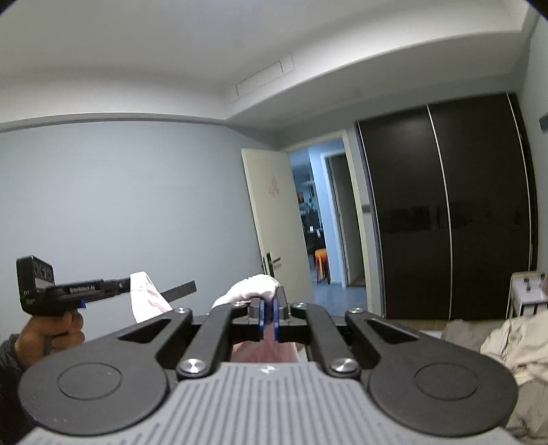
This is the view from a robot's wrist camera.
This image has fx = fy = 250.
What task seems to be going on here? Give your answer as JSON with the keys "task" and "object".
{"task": "lifting or handling a piece of fabric", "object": "pale, cloth-like item"}
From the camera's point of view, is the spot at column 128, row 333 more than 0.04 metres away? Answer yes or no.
Yes
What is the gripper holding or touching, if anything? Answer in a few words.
A pale, cloth-like item
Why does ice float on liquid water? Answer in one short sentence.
Ice floats because it is less dense than liquid water.
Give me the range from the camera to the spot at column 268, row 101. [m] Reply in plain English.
Approximately 2.03 metres.
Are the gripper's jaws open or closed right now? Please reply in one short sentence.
The gripper's jaws look closed, or nearly so.
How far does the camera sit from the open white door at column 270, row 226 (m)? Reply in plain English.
Depth: 2.63 metres.
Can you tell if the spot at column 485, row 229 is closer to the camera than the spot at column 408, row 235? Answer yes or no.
Yes
